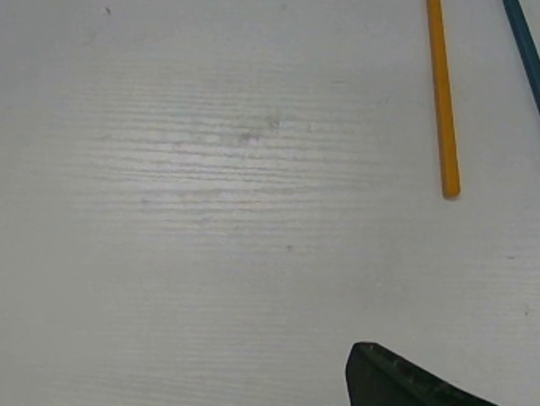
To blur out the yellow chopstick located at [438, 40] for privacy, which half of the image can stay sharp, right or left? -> Left
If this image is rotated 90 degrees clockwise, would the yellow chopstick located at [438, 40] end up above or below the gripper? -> Below
